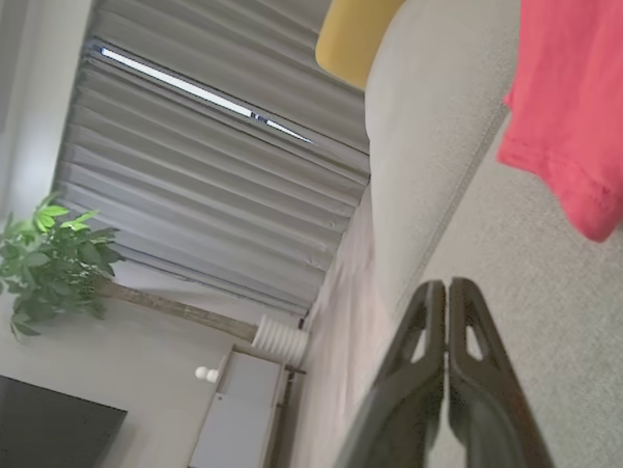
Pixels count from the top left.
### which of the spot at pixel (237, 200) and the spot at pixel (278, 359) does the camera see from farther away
spot at pixel (237, 200)

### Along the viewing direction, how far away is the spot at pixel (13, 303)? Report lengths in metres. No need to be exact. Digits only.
3.5

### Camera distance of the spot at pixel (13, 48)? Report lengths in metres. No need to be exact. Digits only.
3.6

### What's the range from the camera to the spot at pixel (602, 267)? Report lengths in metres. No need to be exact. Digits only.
0.2

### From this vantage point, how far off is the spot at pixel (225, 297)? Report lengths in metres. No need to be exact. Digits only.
4.3

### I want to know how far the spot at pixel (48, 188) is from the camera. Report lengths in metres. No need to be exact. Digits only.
4.0

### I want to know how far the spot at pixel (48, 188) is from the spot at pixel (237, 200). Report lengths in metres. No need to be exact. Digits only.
1.2

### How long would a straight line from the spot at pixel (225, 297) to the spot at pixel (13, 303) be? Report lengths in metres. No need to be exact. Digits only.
1.3

